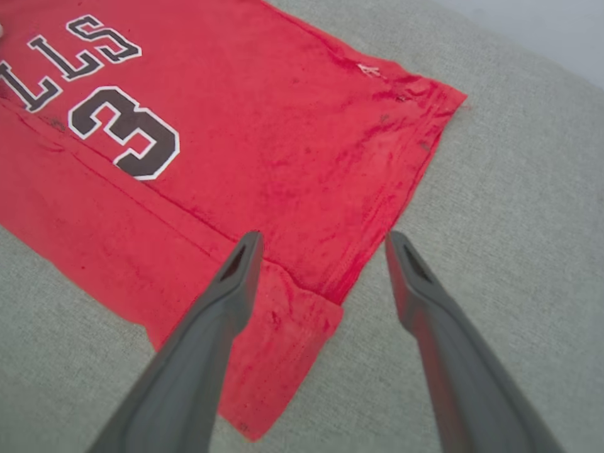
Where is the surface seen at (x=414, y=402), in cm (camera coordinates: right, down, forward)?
(6.7, 10.5, 17.8)

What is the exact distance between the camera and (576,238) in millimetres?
212

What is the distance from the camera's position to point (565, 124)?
248 millimetres

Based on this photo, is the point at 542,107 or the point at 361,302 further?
the point at 542,107

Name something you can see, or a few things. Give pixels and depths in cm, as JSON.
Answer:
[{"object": "hem", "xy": [396, 208], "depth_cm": 20.6}]

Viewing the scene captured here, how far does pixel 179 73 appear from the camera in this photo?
231mm

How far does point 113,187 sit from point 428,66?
0.857ft

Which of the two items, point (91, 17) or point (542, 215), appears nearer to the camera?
point (542, 215)

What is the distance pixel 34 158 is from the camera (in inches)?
8.26

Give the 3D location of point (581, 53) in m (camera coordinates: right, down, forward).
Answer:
(0.395, -0.246, 0.394)

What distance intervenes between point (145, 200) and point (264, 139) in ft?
0.286

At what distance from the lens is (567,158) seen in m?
0.235

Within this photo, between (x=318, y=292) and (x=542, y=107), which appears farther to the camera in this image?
(x=542, y=107)

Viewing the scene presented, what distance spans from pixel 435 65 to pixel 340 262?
0.196 meters

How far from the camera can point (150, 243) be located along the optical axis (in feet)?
0.636

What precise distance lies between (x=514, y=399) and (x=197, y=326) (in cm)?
6.8

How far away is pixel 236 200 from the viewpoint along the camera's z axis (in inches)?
7.97

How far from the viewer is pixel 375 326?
0.187 metres
